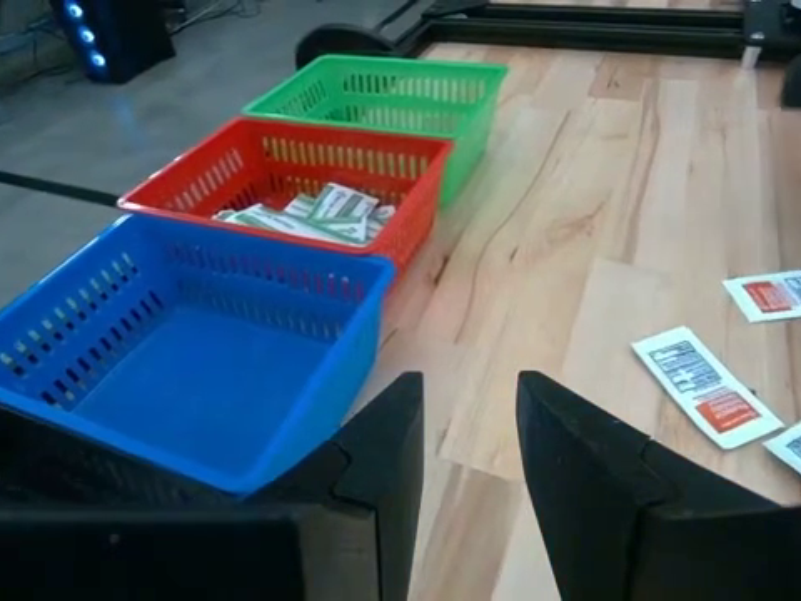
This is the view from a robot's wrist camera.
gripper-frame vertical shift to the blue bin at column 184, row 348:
down: 0.06 m
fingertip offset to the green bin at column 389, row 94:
left: 0.04 m, up: 0.07 m, forward: 0.35 m
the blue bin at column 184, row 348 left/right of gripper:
left
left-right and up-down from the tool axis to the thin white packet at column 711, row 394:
right: 0.12 m, down: 0.06 m
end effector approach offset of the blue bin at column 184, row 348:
0.16 m
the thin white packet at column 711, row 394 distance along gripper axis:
0.11 m
